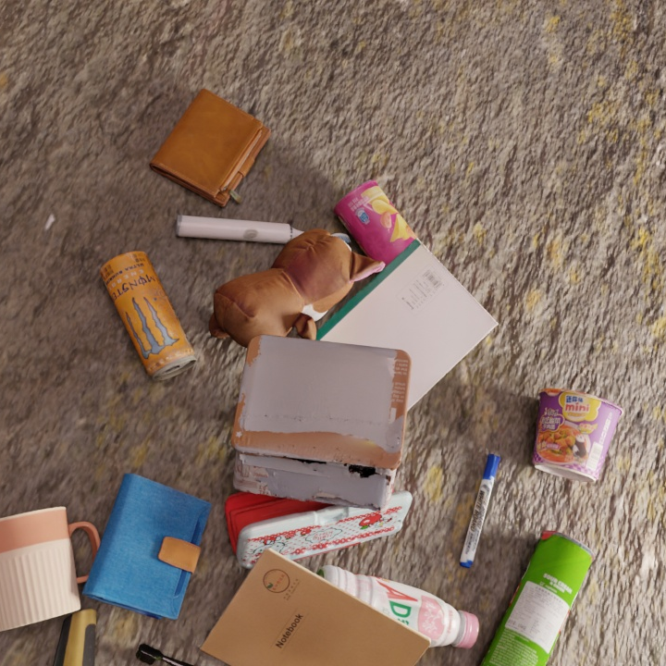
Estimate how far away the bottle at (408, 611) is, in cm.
97.0
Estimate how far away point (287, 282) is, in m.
0.95
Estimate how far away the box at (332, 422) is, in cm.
91.7
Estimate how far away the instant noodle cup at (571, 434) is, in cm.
108.9
